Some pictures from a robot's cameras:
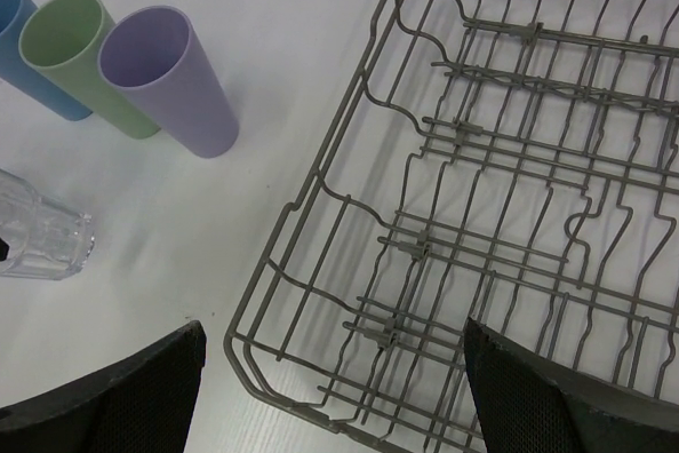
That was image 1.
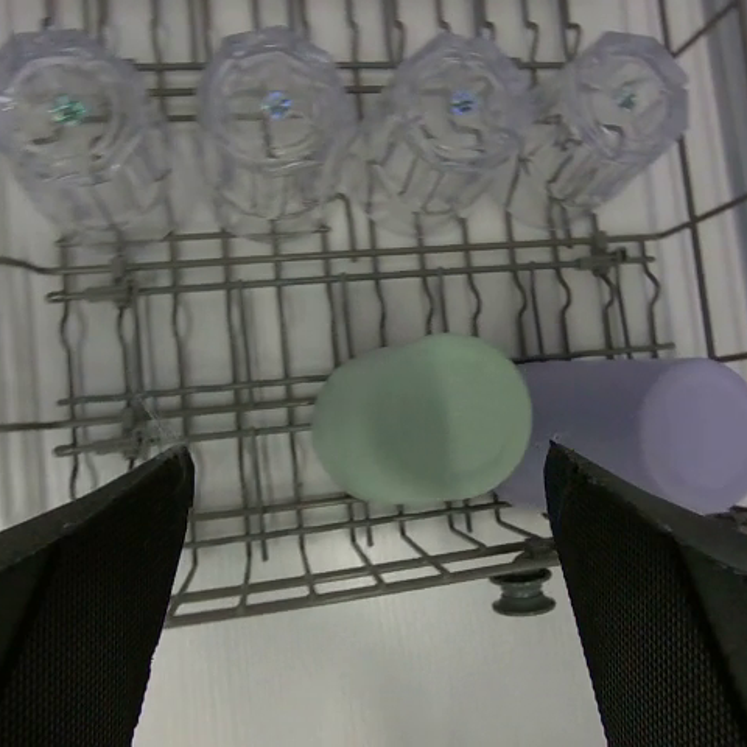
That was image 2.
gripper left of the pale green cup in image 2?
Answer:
Yes
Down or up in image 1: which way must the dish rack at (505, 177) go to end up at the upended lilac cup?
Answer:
up
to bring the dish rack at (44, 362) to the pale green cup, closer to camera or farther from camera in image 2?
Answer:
closer
